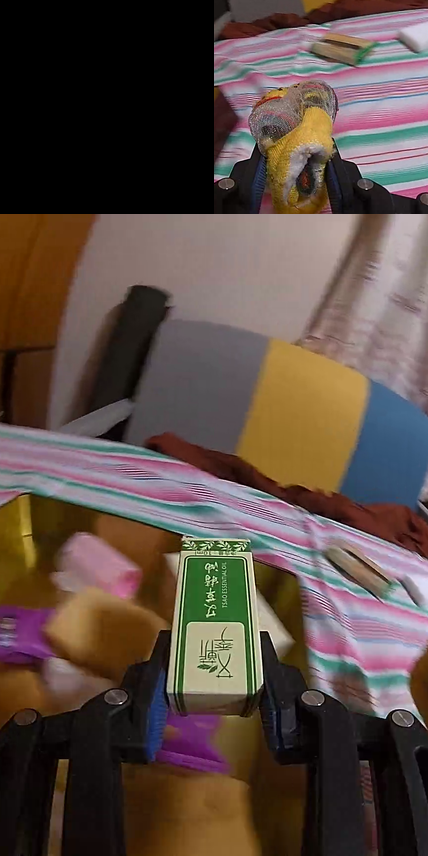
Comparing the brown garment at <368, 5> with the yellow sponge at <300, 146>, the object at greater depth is the brown garment.
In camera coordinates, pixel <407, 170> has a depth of 16 cm.
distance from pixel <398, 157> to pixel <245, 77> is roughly 26 cm
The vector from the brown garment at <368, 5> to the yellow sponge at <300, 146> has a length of 45 cm.
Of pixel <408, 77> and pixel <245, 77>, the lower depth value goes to pixel <408, 77>.
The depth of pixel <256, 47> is 41 cm.
